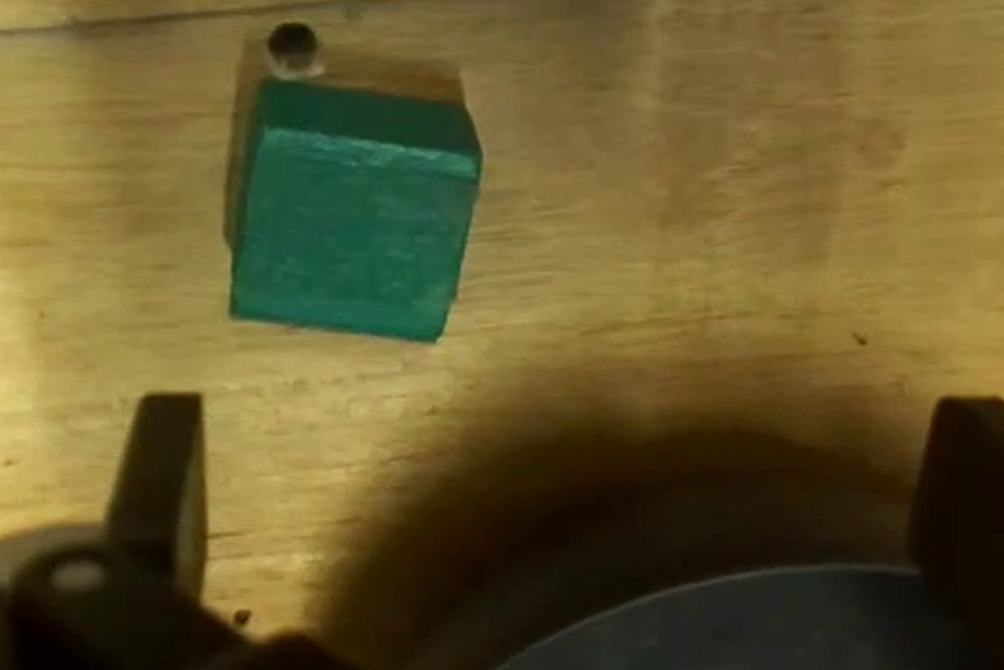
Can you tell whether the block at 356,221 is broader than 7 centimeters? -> no
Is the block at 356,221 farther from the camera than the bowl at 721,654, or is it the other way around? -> the bowl
